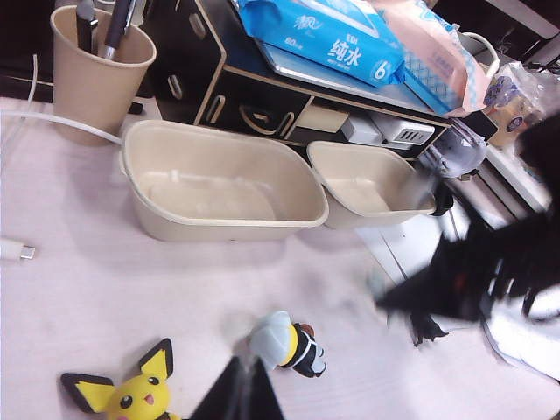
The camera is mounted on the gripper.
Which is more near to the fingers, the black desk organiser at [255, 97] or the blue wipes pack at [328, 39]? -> black desk organiser
